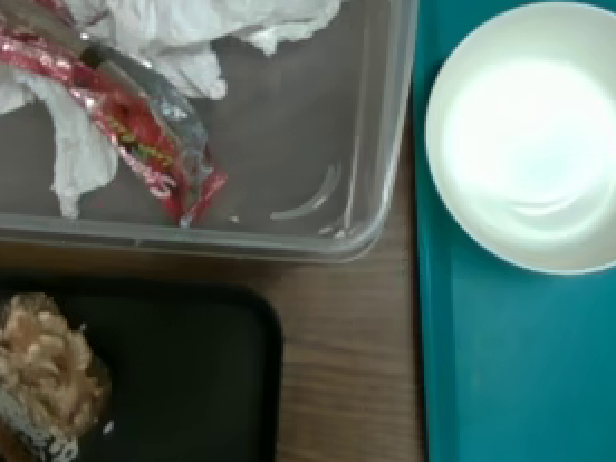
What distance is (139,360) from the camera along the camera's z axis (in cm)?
35.0

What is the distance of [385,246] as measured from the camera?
0.352m

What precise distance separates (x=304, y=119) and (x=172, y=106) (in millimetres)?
71

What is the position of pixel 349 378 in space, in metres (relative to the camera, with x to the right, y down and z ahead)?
(0.020, 0.070, 0.348)

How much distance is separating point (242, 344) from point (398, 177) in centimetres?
11.0

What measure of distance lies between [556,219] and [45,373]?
9.74 inches

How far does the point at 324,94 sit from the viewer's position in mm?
354

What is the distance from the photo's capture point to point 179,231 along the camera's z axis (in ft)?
1.097

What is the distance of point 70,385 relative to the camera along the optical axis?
1.076ft

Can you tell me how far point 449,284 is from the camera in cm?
34.8

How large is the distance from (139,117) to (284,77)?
78mm

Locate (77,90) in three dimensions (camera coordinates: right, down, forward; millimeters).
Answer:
(-102, -63, 329)

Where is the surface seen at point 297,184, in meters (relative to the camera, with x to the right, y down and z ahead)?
(-0.004, -0.023, 0.351)

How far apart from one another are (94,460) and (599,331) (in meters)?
0.247

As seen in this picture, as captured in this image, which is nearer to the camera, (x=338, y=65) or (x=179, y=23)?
(x=179, y=23)

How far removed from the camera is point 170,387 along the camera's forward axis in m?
0.348

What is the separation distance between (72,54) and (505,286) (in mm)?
222

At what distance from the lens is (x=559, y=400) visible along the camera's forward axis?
1.121 ft

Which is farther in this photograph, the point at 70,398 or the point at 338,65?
the point at 338,65

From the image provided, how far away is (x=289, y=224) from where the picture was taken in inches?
13.76
